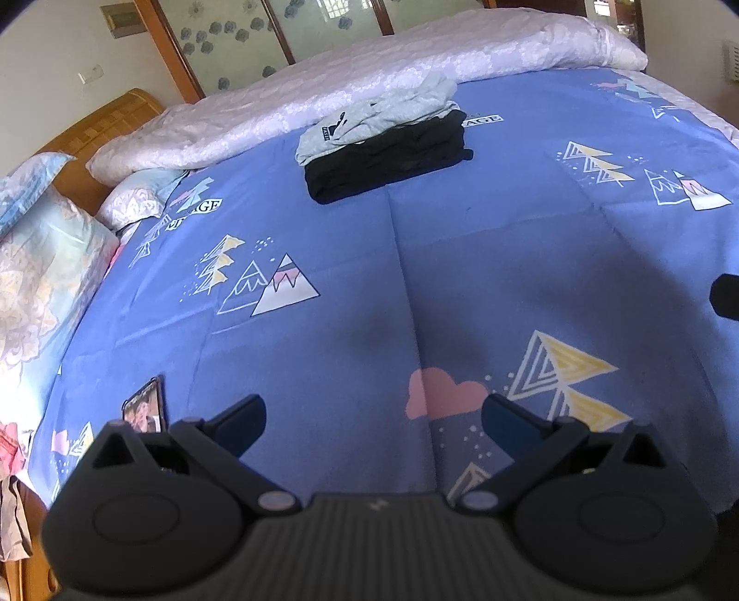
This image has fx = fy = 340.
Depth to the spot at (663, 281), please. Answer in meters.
~0.240 meters
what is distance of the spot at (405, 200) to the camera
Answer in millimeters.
~432 millimeters
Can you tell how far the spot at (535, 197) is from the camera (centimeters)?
~36.4 centimeters
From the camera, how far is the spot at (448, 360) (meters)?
~0.266 meters
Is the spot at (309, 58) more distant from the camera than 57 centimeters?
yes
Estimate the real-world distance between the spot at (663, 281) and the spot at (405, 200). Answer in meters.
~0.326 meters
